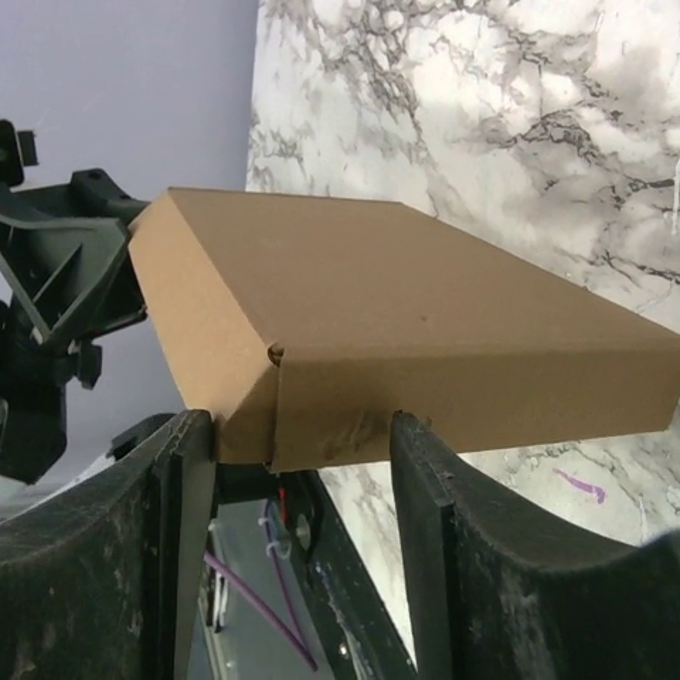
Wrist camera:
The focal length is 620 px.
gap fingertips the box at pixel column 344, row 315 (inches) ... 1.2
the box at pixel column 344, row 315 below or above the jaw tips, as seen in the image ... above
